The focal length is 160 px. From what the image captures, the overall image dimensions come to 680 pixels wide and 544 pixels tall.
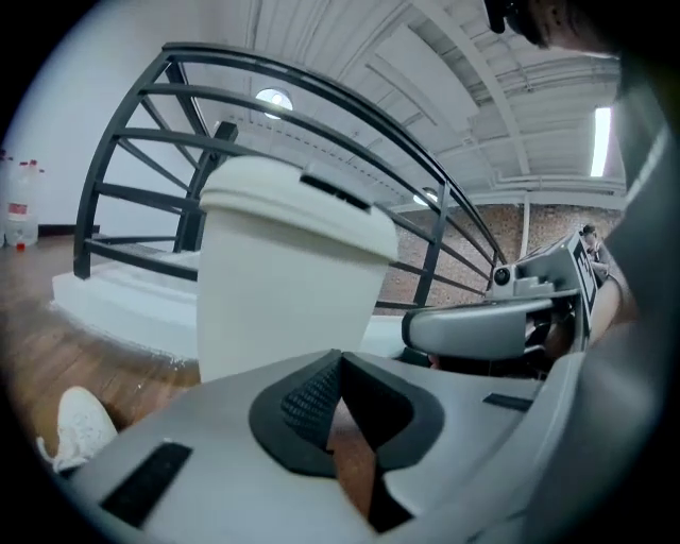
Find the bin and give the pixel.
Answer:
(283, 282)

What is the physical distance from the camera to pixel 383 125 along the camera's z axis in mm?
542

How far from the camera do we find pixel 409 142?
61.3 cm
